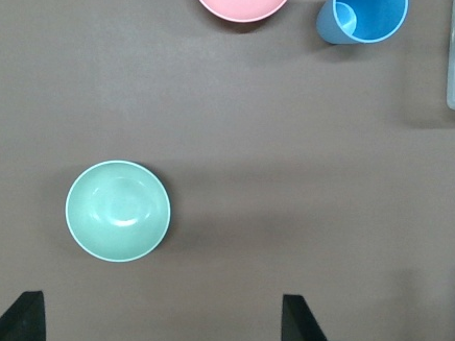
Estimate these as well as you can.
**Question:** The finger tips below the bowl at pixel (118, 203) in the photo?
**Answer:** yes

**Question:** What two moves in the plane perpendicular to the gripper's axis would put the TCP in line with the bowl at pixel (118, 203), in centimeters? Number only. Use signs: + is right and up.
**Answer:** (-9.1, -5.4)

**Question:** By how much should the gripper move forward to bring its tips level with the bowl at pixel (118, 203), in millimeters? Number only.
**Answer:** 400

